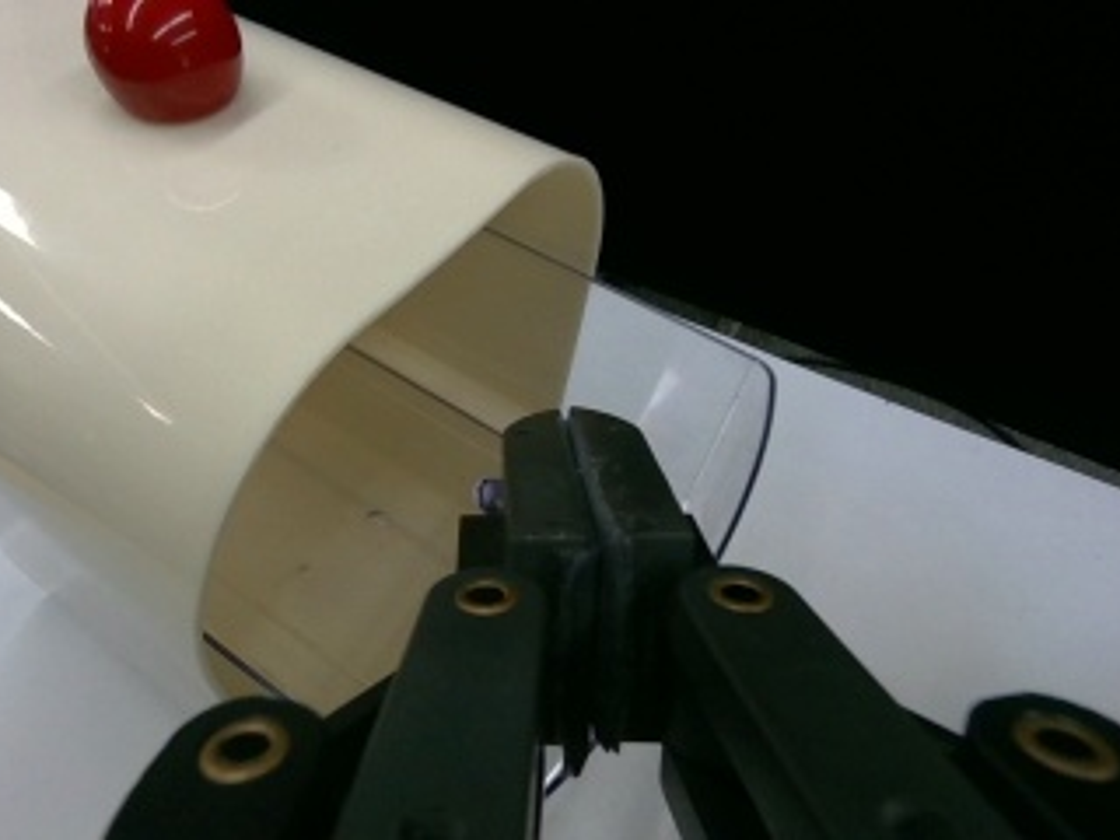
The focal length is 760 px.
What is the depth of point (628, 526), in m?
0.083
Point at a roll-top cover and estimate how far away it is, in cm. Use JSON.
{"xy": [117, 316], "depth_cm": 11.6}
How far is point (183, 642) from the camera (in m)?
0.115
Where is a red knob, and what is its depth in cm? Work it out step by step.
Pixel: (162, 54)
Edge pixels: (92, 63), (239, 63)
Size in the image = 239 − 92 = 147 px
Real size ≈ 2.3 cm
Depth = focal length × real size / size in the image = 760 × 2.3 / 147 = 11.9 cm
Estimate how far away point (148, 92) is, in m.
0.126
